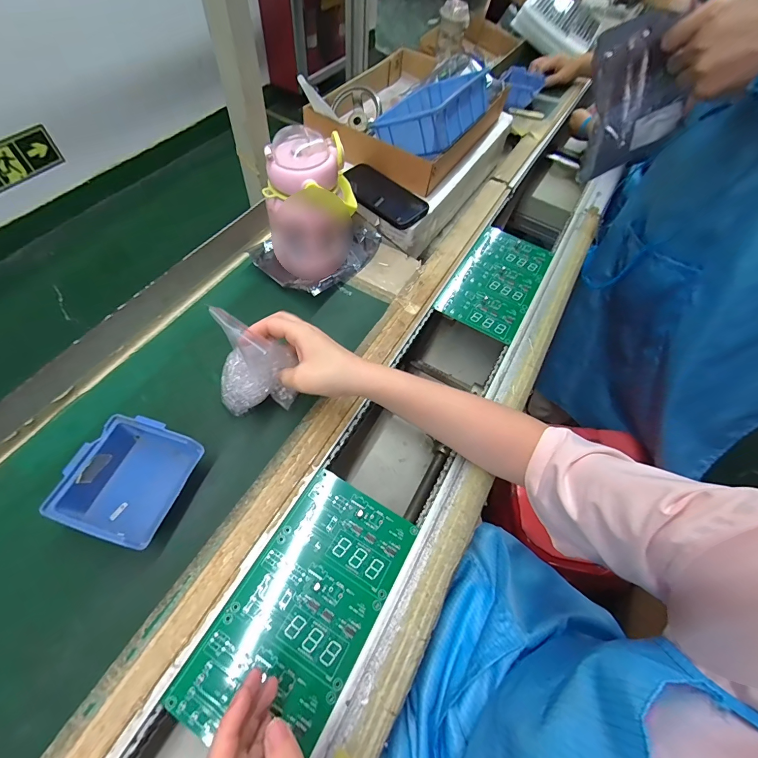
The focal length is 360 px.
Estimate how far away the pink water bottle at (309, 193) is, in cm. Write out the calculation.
Edges: (295, 124), (323, 279)
Actual span ≈ 20.4 cm
Span in pixels = √((323 - 295)² + (279 - 124)²) = 158 px
Depth = focal length · actual span / span in pixels = 360 · 20.4 / 158 = 46.5 cm
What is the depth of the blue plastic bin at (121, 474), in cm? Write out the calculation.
Edges: (157, 421), (88, 534)
Actual span ≈ 13.1 cm
Span in pixels = √((157 - 88)² + (534 - 421)²) = 132 px
Depth = focal length · actual span / span in pixels = 360 · 13.1 / 132 = 35.7 cm
